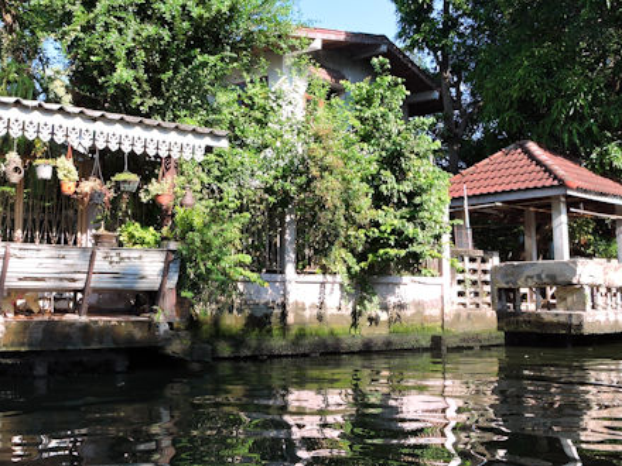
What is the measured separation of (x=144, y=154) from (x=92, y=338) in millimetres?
3956

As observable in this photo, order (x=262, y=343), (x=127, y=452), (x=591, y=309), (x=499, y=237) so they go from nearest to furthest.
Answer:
(x=127, y=452), (x=262, y=343), (x=591, y=309), (x=499, y=237)

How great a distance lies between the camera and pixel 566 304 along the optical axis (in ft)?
46.2

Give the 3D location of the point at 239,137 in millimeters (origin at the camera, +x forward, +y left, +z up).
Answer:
(12072, 1428, 1899)

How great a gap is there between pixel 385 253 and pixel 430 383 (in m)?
4.47

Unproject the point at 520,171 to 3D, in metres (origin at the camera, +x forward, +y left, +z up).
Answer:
(15.50, -5.04, 1.50)

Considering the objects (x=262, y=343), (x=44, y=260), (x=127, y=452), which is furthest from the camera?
(x=262, y=343)

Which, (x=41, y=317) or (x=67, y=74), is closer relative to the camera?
(x=41, y=317)

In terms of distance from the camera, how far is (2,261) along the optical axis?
7.42m

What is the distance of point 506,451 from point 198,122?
914 cm

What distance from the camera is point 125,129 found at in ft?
28.5

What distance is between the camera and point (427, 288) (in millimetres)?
13226

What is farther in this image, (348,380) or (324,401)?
(348,380)

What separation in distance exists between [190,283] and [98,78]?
5386 mm

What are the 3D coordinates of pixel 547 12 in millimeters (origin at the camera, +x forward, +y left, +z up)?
(18979, -6959, 6574)

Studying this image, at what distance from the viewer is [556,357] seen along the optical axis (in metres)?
11.5

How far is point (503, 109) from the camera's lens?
20.1 meters

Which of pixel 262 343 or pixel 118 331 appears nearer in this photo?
pixel 118 331

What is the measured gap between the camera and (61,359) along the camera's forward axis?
8.47 metres

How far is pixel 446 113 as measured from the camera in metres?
24.3

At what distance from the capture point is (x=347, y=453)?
4108mm

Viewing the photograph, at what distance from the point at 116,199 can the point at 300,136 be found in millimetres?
3502

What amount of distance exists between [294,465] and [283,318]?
7293 millimetres
